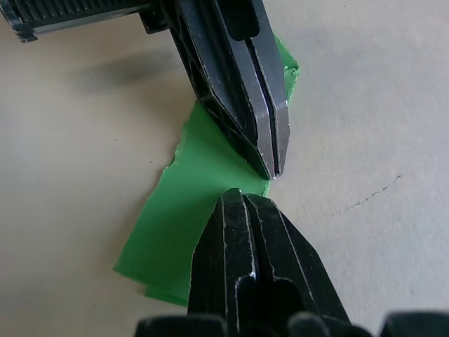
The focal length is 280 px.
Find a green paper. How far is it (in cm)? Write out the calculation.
Location: (155, 259)
Endpoints: (156, 298), (231, 147)
Size in the image = √((231 - 156)² + (298 - 147)²) = 169 px
Physical size ≈ 6.3 cm
Depth = focal length · physical size / size in the image = 280 · 6.3 / 169 = 10.4 cm
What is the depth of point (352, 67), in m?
0.13
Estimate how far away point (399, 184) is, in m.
0.11
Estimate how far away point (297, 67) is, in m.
0.13
